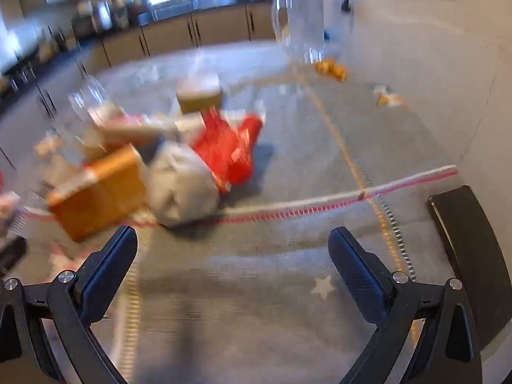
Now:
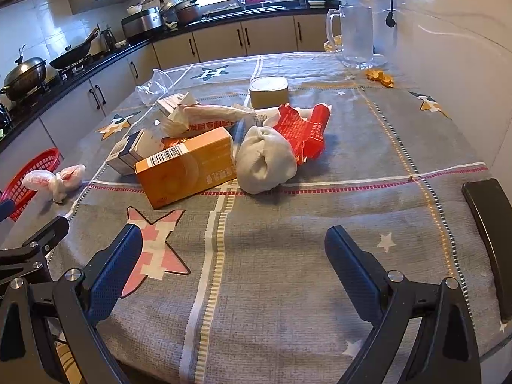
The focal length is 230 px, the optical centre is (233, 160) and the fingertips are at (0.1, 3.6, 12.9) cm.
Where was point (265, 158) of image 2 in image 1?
[175, 192]
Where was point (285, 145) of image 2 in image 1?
[199, 173]
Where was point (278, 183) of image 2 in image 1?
[193, 216]
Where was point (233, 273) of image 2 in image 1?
[149, 320]
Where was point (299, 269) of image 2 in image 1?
[217, 318]
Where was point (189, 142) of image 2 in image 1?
[99, 168]
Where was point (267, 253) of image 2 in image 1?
[182, 299]
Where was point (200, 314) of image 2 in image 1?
[122, 363]
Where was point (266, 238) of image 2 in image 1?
[180, 282]
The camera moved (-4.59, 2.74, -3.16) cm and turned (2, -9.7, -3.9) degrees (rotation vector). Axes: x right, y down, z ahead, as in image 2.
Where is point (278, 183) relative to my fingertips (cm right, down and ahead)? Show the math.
Match in image 1: (193, 216)
Lens distortion: small
With the camera's turn undone = (193, 216) rotated by (-2, 9.7, 3.9) degrees = (228, 222)
Parallax in x = 228 - 278 = -50 px
Pixels from centre = 228 - 233 = -5 px
Depth = (focal length · move right - pixels from centre · move ahead) / parallax = (230 · (-4.59) - (-5) · (-3.16)) / (-50) = (-1055.7 - 15.8) / (-50) = -1071.5 / (-50) = 21.4 cm
Right of the camera = (x - centre x) · depth / focal length = (278 - 233) · 21.4 / 230 = 4.2 cm
Down from the camera = (y - centre y) · depth / focal length = (183 - 160) · 21.4 / 230 = 2.1 cm
From the fingertips = (right, down, depth) - fingertips = (4.2, 2.1, 21.4) - (0.1, 3.6, 12.9) = (4.1, -1.5, 8.5) cm
Between the fingers? no
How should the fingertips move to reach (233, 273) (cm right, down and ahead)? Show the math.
Match in image 1: (149, 320)
Lens distortion: too large to triangulate
Depth ≈ 16.4 cm
Right of the camera ≈ 0.0 cm
Down from the camera ≈ 8.8 cm
From the fingertips = (right, down, depth) - fingertips = (0.0, 8.8, 16.4) - (0.1, 3.6, 12.9) = (-0.1, 5.2, 3.5) cm
Between the fingers? no
